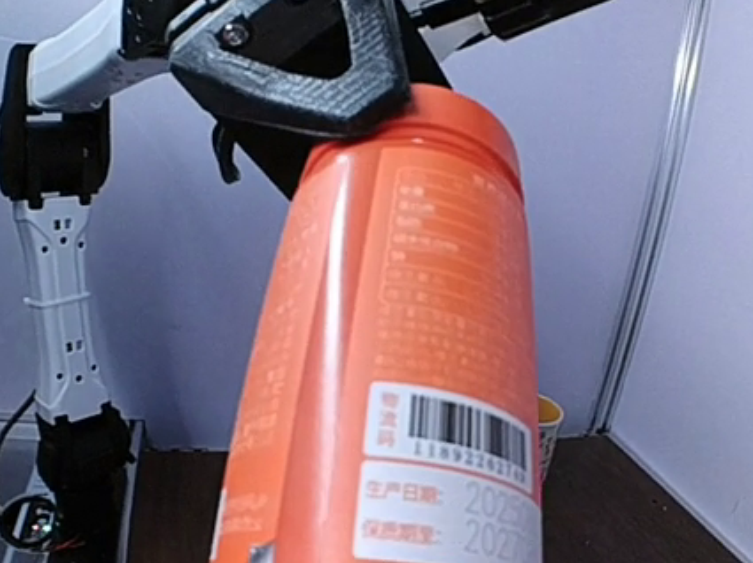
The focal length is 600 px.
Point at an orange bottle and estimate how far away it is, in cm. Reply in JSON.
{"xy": [378, 528], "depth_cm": 6.9}
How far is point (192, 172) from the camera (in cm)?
64.9
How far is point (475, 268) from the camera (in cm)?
9.6
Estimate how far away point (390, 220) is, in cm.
9.7
